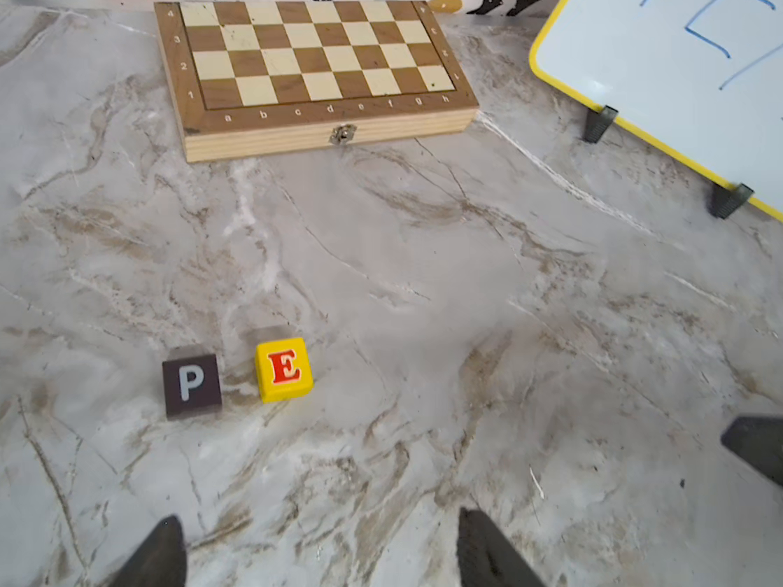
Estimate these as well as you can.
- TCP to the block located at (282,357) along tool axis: 16 centimetres
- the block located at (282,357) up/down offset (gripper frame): Down: 8 centimetres
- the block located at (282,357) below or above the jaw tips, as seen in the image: Above
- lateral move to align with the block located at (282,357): Left: 3 centimetres
